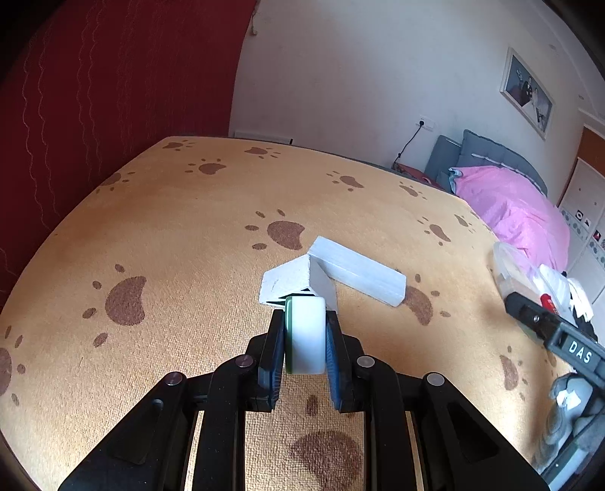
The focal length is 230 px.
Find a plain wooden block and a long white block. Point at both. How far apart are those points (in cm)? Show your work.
Plain wooden block: at (301, 275), depth ≈ 15.2 cm
Long white block: at (341, 263), depth ≈ 18.8 cm
Offset in the image plane ≈ 3.3 cm
Depth offset = 18.8 − 15.2 = 3.6 cm
Distance = √(offset in the image plane² + depth offset²) = √(3.3² + 3.6²) = 4.9 cm
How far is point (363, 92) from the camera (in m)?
1.237
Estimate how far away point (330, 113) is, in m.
1.334
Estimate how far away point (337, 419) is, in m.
0.110
